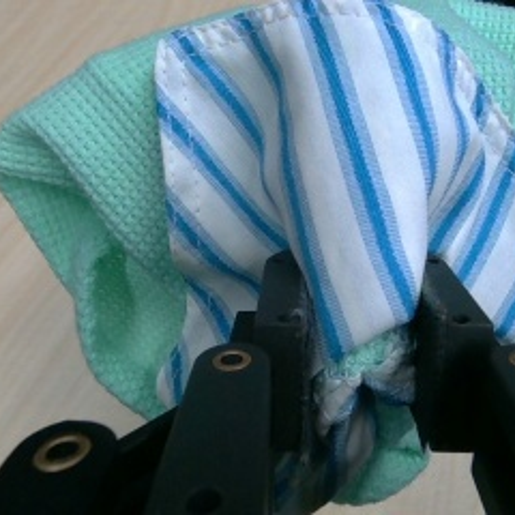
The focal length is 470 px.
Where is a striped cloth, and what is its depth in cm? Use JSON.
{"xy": [346, 157], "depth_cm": 8.6}
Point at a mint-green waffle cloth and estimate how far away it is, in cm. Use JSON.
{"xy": [78, 140], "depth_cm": 10.6}
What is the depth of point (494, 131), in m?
0.102
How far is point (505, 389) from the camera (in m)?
0.065
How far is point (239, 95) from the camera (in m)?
0.100
